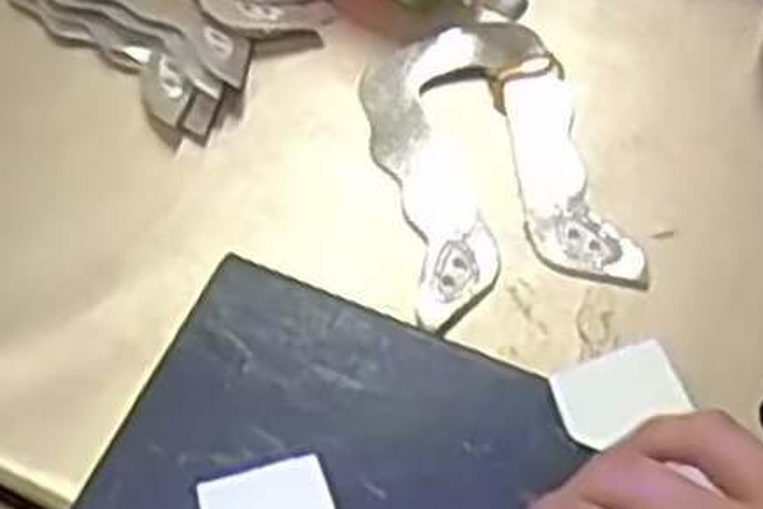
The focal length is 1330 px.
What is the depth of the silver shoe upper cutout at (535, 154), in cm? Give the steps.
Opposite edges: (506, 21), (577, 277)
Real size ≈ 8.8 cm
Size in pixels = √((577 - 506)² + (277 - 21)²) = 266 px
Depth = focal length × real size / size in pixels = 1330 × 8.8 / 266 = 44.0 cm
